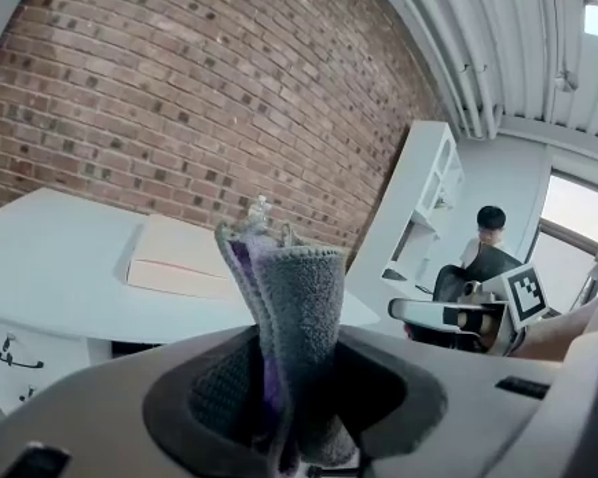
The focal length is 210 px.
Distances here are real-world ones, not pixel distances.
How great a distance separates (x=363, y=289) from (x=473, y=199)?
5.387 ft

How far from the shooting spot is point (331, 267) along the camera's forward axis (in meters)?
0.089

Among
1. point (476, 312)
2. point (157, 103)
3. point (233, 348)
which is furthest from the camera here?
point (157, 103)

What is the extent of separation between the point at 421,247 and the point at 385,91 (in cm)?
140.0

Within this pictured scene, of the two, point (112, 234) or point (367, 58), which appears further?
point (367, 58)

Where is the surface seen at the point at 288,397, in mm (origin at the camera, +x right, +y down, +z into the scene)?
(-5, 76, 86)

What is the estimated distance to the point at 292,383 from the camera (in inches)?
3.34

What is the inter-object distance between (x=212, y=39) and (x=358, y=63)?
821 millimetres

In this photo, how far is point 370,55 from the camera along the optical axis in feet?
3.170

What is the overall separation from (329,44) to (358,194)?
36.19 inches

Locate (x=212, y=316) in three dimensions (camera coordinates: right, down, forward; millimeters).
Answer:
(-180, 165, 404)

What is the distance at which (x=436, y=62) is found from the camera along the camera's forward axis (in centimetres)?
125.1

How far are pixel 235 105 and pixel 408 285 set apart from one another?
64.00 inches

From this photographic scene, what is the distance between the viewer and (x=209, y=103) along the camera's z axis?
0.672 metres

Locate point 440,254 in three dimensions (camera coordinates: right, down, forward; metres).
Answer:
(1.450, 0.177, 1.911)

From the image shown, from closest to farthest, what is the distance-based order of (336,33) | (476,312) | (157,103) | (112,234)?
(476,312) < (112,234) < (157,103) < (336,33)

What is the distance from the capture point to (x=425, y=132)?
1251 mm

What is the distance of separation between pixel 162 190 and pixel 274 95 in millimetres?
626

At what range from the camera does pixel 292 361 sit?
0.084 m

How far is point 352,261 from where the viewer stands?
1.633 meters

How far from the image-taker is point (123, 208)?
642 mm

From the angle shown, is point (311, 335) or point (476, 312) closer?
point (311, 335)
